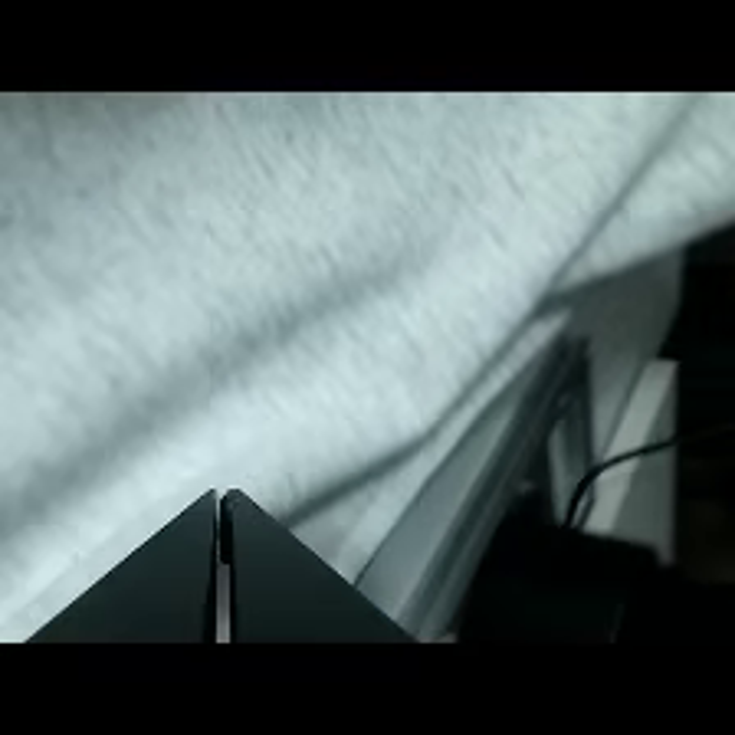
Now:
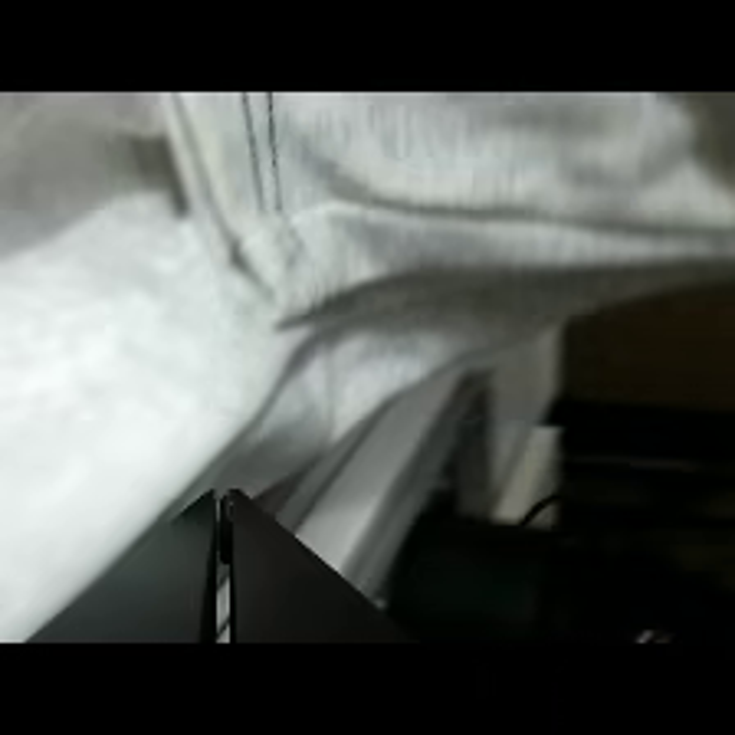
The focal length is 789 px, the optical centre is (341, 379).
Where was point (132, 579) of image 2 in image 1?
on the gripper
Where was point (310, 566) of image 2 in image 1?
on the gripper
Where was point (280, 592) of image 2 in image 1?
on the gripper
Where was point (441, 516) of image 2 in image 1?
[509, 545]
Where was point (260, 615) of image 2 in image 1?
on the gripper
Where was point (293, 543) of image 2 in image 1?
on the gripper
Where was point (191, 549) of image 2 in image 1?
on the gripper
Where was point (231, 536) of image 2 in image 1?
on the gripper
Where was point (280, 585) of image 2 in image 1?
on the gripper
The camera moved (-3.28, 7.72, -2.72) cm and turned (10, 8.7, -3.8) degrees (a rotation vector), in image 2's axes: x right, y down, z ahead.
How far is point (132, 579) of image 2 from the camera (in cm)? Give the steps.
Match in image 1: it moves with the camera, so can't triangulate
Depth ≈ 11.6 cm
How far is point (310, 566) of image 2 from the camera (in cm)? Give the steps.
Match in image 1: it moves with the camera, so can't triangulate
Depth ≈ 12.3 cm
